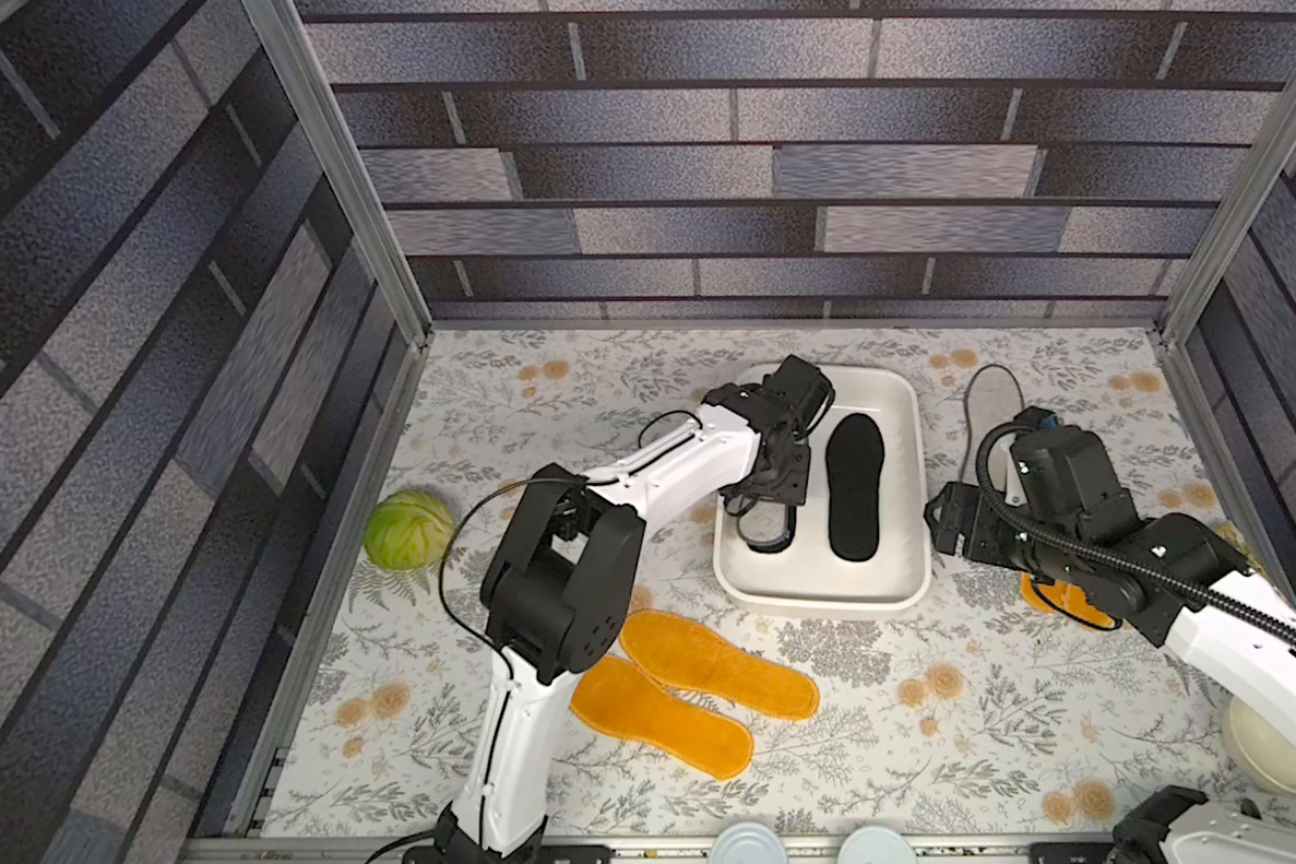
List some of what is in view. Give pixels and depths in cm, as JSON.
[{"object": "black foam insole", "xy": [856, 446], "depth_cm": 108.0}, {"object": "orange fuzzy insole", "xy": [672, 651], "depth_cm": 89.9}, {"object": "green cabbage", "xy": [411, 528], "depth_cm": 91.7}, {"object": "black corrugated cable conduit", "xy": [1083, 565], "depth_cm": 57.8}]
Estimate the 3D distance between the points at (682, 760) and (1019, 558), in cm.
41.5
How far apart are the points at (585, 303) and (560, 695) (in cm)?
78.5
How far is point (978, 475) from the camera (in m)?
0.617
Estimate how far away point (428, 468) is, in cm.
107.2
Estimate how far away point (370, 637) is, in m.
0.920
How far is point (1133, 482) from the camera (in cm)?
105.9
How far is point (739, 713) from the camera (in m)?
0.865
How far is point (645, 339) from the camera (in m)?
1.219
